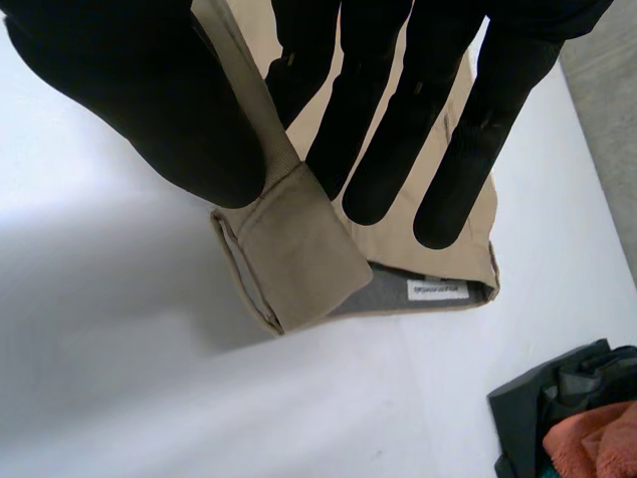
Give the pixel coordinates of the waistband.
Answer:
[299, 250]

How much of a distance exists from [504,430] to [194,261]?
305 millimetres

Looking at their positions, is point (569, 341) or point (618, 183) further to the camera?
point (618, 183)

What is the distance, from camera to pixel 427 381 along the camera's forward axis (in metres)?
0.325

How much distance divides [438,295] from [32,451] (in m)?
0.299

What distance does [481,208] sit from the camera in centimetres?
41.5

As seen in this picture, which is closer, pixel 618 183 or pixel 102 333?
pixel 102 333

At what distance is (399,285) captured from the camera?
0.330 m

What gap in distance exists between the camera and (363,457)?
27.3 centimetres

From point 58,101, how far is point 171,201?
8.0cm

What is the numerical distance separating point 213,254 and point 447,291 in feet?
0.723

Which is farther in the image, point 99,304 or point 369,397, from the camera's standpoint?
point 369,397

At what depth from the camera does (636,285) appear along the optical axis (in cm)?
64.0

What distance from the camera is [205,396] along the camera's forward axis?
8.81 inches

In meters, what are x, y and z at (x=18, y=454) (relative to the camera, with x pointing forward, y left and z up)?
(0.174, 0.133, -0.096)

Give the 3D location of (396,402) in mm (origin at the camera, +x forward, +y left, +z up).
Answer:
(301, -59, -124)

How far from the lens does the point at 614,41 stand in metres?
0.626

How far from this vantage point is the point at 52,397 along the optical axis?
0.605 ft

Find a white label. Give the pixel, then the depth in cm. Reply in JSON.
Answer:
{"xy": [438, 289], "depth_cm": 35.6}
